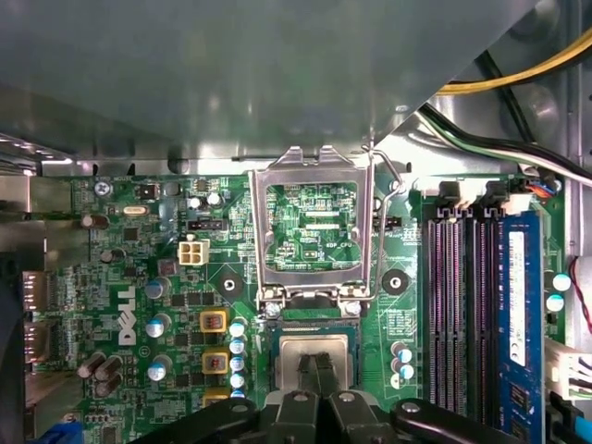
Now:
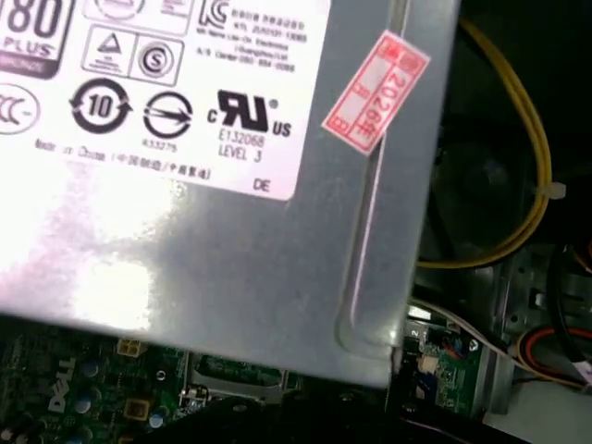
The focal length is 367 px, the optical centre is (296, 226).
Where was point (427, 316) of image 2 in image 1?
[497, 170]
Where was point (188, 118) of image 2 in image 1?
out of view
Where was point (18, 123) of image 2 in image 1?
out of view
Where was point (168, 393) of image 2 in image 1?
[242, 303]
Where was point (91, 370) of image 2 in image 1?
[153, 295]
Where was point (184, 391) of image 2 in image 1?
[260, 293]
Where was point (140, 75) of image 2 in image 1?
out of view
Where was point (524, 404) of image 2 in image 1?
out of view
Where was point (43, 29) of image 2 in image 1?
out of view
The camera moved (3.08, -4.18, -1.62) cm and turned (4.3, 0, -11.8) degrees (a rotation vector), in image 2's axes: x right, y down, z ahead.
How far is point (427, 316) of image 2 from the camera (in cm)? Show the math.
Same point in image 1: (497, 170)
Lens distortion: small
Without the rotation = (497, 170) rotated by (-4.3, 0, 11.8) degrees = (500, 240)
Shift in y = 240 - 316 = -76 px
Pixels from centre = 240 - 226 = 14 px
Depth = (focal length × move down - pixels from centre × move ahead) / shift = (367 × (-4.18) - 14 × (-1.62)) / (-76) = (-1534.06 - (-22.68)) / (-76) = -1511.38 / (-76) = 19.9 cm
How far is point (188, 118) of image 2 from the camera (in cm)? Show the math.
Same point in image 1: out of view, so can't triangulate
Depth ≈ 4.5 cm
